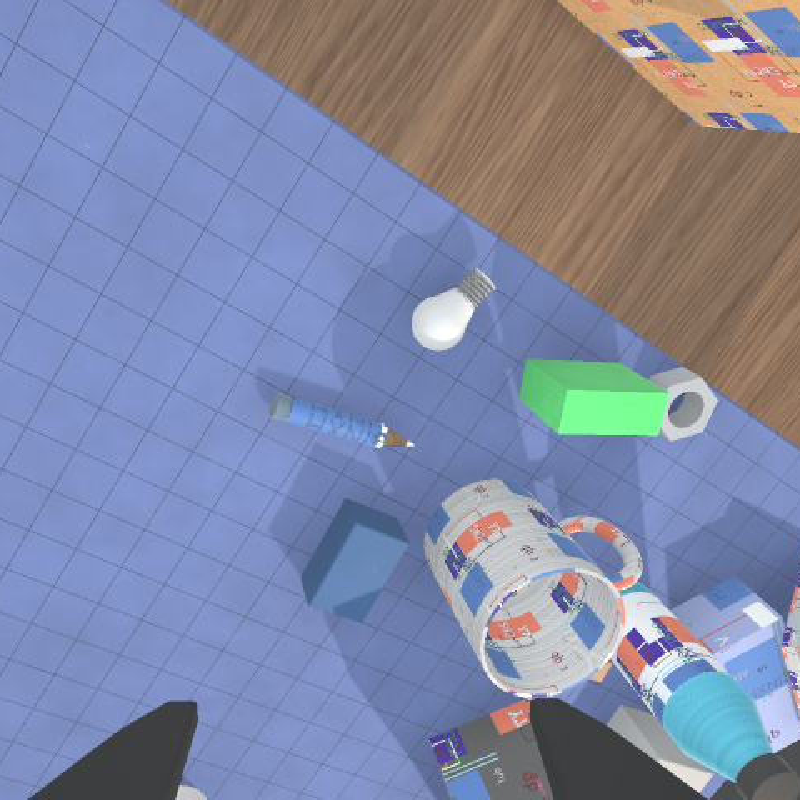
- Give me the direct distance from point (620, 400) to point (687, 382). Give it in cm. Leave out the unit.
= 7.4
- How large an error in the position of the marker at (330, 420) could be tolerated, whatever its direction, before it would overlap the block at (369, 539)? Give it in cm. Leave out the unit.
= 4.0
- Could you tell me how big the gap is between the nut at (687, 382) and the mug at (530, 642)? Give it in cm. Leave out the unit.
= 6.7
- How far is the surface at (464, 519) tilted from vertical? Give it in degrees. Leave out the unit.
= 1
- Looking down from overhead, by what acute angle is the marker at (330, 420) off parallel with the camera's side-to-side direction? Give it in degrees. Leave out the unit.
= 23
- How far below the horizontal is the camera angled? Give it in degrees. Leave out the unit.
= 64
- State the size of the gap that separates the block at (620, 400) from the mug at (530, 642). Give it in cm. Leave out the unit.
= 5.5
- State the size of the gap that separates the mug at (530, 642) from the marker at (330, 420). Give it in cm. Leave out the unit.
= 4.9
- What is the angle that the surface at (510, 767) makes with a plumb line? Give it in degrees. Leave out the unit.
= 0
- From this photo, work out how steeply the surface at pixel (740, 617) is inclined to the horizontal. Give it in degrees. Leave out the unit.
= 90
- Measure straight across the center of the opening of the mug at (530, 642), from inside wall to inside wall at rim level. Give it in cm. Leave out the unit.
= 7.9
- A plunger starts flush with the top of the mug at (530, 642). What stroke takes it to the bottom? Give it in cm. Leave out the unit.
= 9.8
